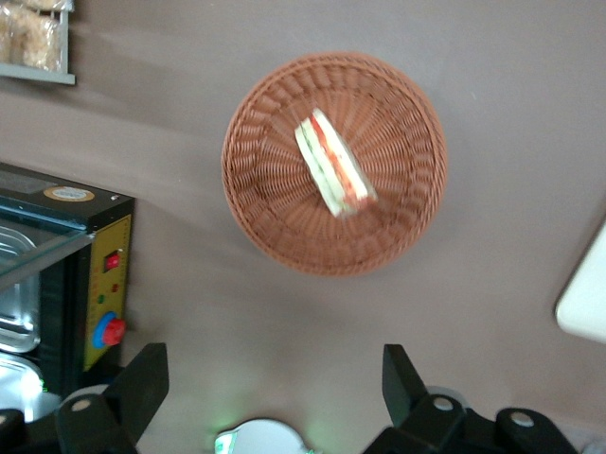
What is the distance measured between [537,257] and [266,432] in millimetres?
537

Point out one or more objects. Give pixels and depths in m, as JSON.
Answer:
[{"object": "round reddish-brown wicker basket", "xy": [266, 219], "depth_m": 0.538}, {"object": "cream tray", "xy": [584, 294], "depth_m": 0.555}, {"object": "black machine", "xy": [58, 274], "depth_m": 0.463}, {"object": "sandwich", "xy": [330, 166], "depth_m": 0.439}]

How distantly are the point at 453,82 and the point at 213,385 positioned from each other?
63.1 cm

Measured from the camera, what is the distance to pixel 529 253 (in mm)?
547

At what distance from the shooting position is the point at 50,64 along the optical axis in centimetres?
47.2

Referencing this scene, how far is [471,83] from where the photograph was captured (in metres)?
0.481

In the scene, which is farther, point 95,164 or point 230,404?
point 230,404

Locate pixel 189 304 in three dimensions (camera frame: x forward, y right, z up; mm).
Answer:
(622, -196, -123)

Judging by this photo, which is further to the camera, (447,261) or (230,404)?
(230,404)

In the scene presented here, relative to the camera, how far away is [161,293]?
62.0 cm

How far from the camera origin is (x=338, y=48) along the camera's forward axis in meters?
0.481

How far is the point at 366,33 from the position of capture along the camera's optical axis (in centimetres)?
47.3

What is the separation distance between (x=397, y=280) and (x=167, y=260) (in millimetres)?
373

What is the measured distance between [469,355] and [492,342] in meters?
0.043

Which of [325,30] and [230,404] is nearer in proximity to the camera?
[325,30]

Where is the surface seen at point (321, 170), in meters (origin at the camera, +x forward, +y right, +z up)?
(0.447, 0.019, 0.075)

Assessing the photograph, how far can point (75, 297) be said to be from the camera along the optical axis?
482 mm

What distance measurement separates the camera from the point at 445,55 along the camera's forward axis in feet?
1.553
